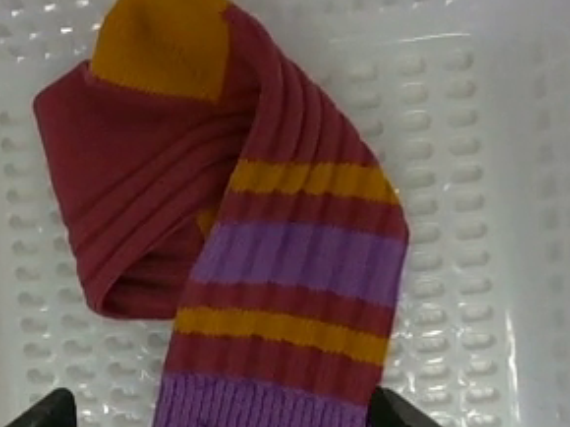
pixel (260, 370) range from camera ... 255 mm
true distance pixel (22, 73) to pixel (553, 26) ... 170 mm
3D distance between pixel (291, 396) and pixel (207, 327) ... 37 mm
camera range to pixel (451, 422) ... 267 mm
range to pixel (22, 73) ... 262 mm
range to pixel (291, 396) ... 256 mm
